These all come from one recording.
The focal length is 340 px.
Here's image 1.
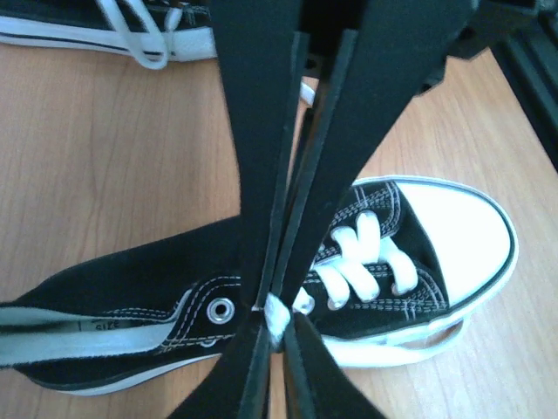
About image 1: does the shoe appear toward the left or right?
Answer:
right
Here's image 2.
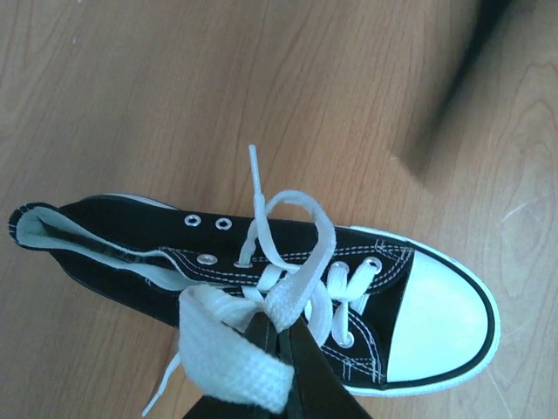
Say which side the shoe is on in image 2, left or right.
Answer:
right
